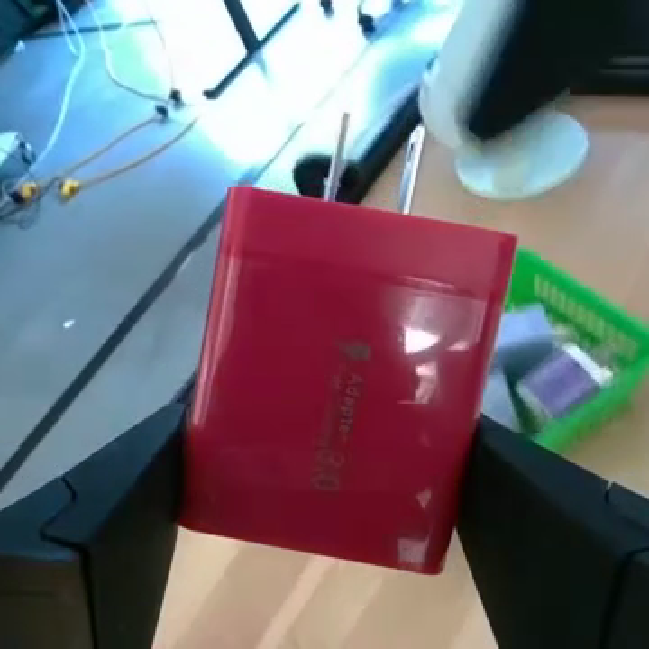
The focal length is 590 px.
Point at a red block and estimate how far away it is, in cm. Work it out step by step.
Position in the image: (334, 381)
Opposite edges: (311, 552), (373, 210)
Size in the image = √((373 − 311)² + (552 − 210)²) = 348 px
Real size ≈ 5.5 cm
Depth = focal length × real size / size in the image = 590 × 5.5 / 348 = 9.3 cm
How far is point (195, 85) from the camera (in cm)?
295.0
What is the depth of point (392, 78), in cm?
226.6
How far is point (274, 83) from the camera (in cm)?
263.4
